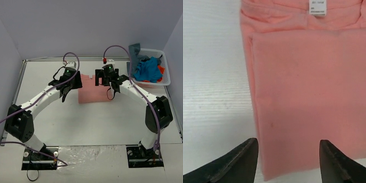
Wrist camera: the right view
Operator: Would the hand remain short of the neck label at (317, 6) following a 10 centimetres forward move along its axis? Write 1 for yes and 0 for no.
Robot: 1
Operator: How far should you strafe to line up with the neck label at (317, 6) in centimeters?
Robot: Right by 3.3 centimetres
